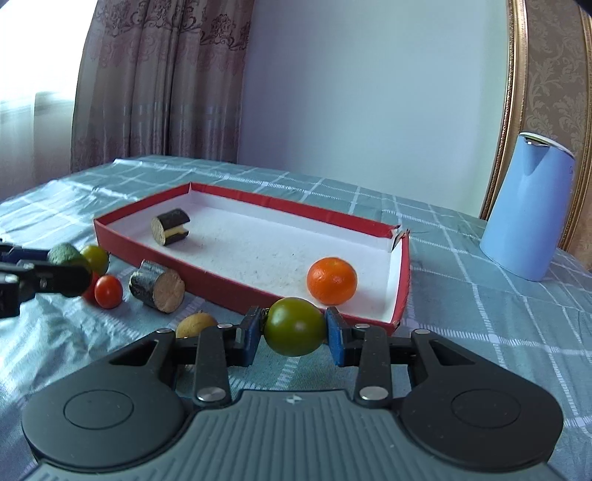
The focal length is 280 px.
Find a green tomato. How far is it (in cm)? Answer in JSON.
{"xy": [295, 326], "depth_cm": 12.2}
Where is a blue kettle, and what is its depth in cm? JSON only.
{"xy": [527, 207], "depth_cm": 31.4}
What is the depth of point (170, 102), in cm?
98.1
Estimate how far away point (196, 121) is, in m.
1.19
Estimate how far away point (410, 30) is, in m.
0.78
